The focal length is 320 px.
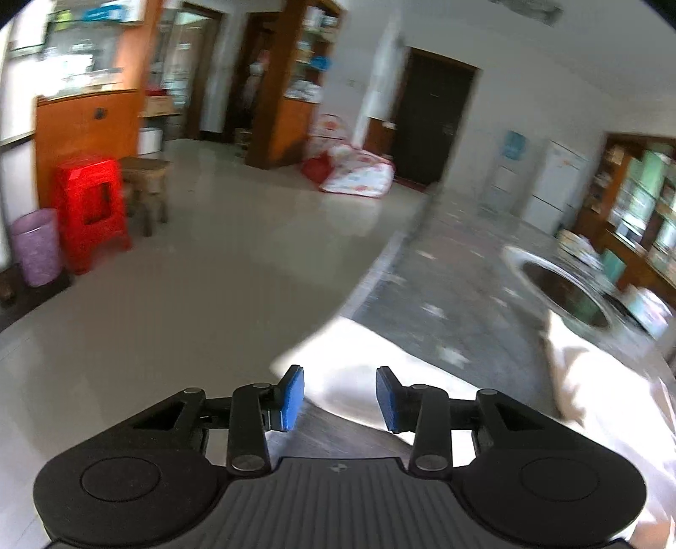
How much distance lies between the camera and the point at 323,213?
7.842ft

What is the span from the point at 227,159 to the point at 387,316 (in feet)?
11.631

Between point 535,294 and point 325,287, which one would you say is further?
point 325,287

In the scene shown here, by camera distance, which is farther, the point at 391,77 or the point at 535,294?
the point at 391,77

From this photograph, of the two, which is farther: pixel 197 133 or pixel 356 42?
pixel 197 133

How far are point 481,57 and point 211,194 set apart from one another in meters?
3.885

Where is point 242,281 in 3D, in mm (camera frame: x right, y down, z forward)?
(-467, -74, 1440)

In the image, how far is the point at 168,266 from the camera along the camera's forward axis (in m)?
1.369

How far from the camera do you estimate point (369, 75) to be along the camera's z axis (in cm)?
296.1

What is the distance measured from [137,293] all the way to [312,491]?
1.405 m

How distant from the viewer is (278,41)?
233.0 cm

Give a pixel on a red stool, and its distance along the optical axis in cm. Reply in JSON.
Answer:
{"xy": [91, 202], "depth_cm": 107.8}

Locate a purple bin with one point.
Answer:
[36, 246]

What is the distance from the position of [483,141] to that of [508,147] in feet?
1.170

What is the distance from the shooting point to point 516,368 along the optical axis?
0.875 feet

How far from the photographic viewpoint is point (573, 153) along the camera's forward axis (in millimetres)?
2830

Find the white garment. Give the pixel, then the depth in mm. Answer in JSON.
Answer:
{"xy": [363, 355], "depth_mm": 218}

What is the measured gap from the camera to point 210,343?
1.077 m

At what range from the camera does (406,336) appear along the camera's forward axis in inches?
10.58

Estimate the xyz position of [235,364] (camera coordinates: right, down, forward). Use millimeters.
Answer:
(-366, 237, 1038)
